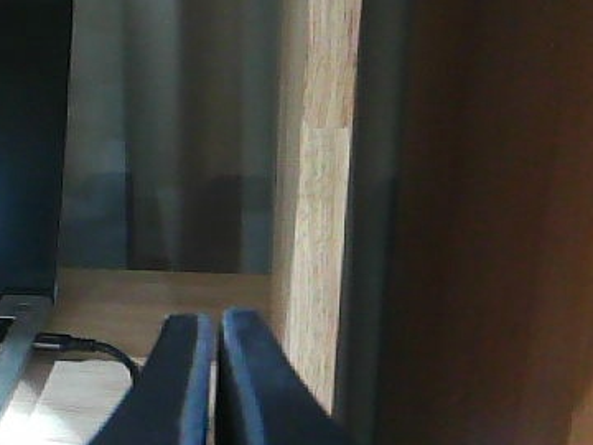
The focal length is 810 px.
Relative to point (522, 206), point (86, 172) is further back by 16.8 centimetres.
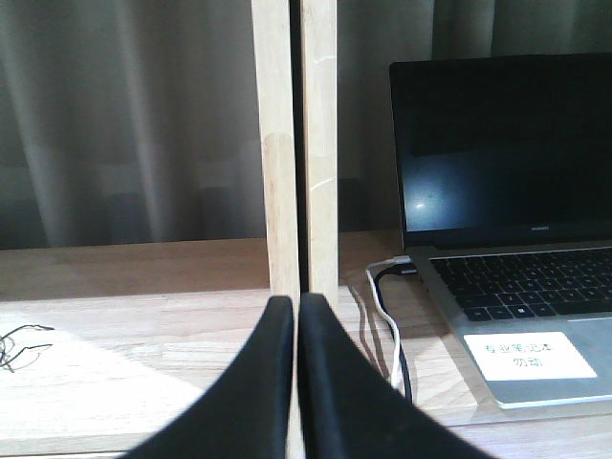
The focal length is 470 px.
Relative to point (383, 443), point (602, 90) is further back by 49.7 centimetres.
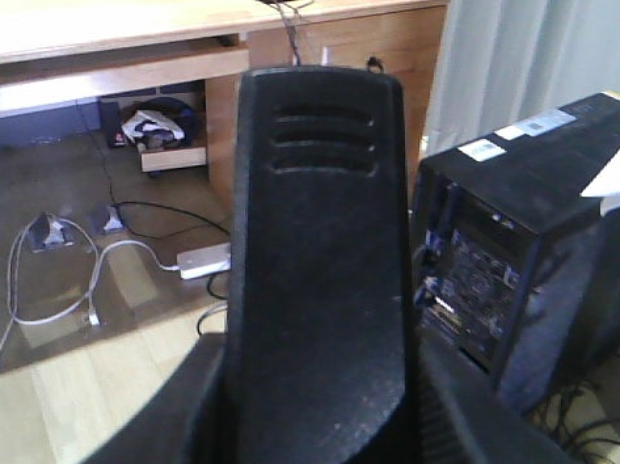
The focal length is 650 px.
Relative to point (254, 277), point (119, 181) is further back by 195.2 centimetres.
